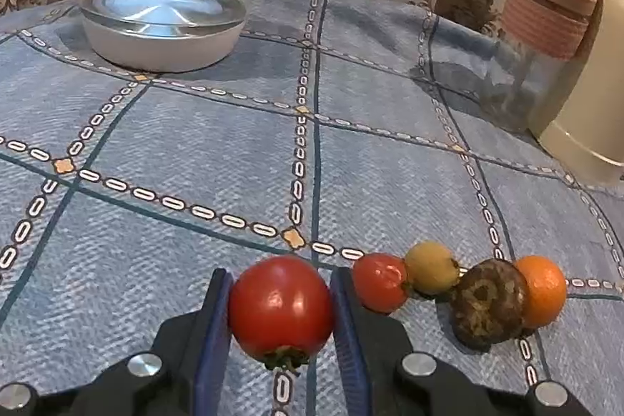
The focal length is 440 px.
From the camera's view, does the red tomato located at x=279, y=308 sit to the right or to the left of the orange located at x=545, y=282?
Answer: Left
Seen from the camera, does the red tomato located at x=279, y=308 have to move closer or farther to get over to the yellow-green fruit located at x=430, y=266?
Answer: Farther
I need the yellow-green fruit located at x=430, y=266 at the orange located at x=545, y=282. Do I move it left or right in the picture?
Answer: Right
